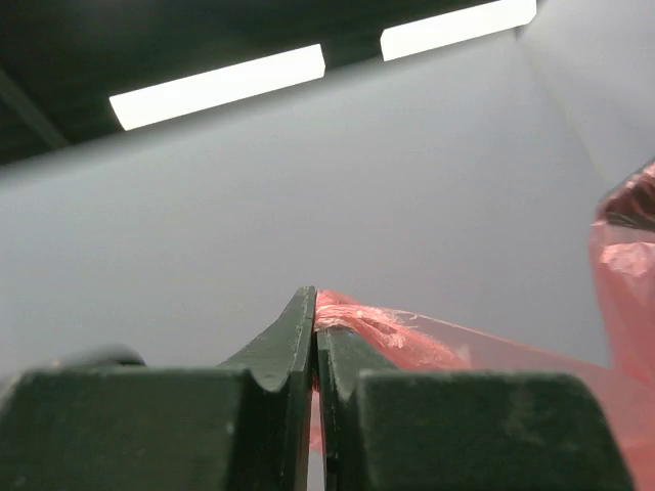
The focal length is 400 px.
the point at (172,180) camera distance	0.578 metres
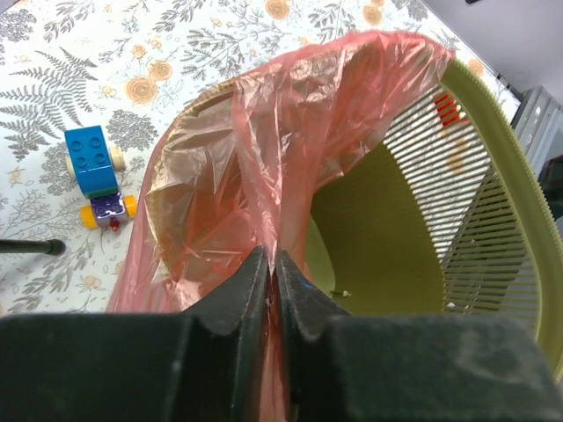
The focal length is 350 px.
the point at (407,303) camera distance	0.353 metres
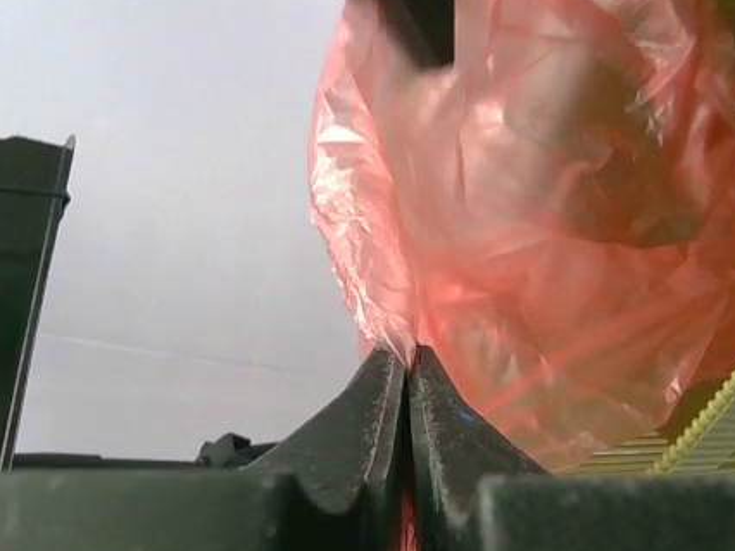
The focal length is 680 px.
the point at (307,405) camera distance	0.694 metres
